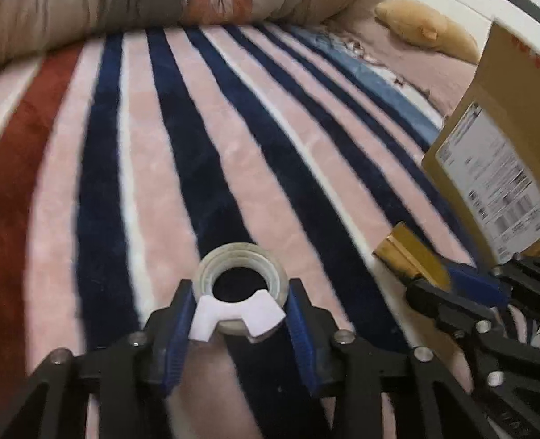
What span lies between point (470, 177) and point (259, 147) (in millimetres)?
194

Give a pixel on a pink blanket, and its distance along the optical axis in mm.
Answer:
(161, 145), 187 mm

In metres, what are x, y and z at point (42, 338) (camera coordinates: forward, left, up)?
(0.090, 0.109, -0.060)

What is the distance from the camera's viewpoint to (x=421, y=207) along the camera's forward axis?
21.5cm

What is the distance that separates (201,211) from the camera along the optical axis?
6.31 inches

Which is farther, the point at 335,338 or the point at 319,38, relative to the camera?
the point at 319,38

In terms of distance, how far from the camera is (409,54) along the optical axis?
412 millimetres

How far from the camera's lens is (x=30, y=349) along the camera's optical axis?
0.084 m

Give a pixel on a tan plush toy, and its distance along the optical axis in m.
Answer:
(425, 27), 0.357 m

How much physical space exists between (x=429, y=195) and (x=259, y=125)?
172 mm

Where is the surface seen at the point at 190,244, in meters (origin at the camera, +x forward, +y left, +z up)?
(0.145, 0.043, -0.014)

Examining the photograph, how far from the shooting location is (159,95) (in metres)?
0.231

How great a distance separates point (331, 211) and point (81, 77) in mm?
315

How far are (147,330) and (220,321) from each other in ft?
0.111

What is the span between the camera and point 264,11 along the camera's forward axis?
0.422m

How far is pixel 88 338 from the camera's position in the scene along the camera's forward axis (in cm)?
10.0

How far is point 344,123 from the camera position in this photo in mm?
264

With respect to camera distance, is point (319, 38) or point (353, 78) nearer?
point (353, 78)

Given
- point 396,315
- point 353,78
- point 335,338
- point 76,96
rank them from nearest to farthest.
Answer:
point 335,338, point 396,315, point 76,96, point 353,78
